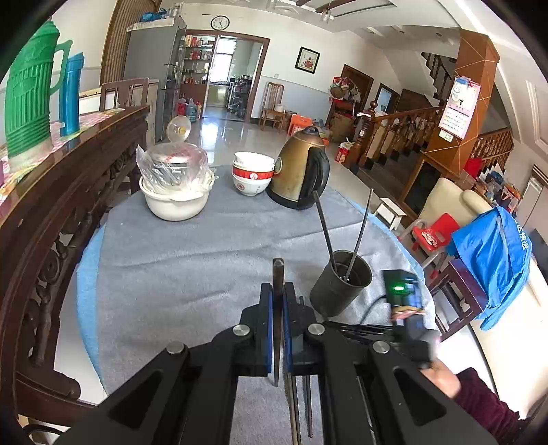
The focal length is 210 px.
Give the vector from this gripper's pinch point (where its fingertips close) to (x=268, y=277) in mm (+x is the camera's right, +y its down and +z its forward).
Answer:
(-10, 47, 270)

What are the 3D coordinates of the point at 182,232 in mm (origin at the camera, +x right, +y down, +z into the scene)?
(-201, -5, 434)

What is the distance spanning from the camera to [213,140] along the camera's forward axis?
279.4 centimetres

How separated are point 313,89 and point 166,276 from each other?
505.2 cm

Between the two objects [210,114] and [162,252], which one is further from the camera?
[210,114]

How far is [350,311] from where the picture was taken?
381 millimetres

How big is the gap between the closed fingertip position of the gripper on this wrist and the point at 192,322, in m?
0.231

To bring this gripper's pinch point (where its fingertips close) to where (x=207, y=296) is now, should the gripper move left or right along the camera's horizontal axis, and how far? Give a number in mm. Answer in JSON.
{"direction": "left", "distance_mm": 114}

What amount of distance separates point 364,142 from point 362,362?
3.498 meters

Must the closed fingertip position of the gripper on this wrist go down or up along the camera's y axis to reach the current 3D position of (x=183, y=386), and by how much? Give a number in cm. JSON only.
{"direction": "down", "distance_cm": 1.6}

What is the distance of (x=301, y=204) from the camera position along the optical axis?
59.4cm

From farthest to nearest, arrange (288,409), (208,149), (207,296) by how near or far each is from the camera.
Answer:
(208,149) > (207,296) > (288,409)

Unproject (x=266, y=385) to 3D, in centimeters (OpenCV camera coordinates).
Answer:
(-1.0, 21.5, 24.5)

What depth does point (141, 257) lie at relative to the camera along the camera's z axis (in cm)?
35.5

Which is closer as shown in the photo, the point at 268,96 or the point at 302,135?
the point at 302,135

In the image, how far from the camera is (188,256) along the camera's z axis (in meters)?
0.391

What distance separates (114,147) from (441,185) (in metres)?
2.276

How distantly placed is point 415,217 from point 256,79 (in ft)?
13.039

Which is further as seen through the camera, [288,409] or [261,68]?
[261,68]

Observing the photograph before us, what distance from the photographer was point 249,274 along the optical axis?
39.7 cm

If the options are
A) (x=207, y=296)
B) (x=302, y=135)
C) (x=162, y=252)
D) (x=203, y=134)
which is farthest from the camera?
(x=203, y=134)

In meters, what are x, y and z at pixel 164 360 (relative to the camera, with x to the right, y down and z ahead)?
(-0.038, 0.044, 0.057)

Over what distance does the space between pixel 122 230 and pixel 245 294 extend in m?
0.313

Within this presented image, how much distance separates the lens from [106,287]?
27.9cm

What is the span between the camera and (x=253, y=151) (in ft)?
8.951

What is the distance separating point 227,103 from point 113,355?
5.225 metres

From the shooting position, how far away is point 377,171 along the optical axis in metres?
2.855
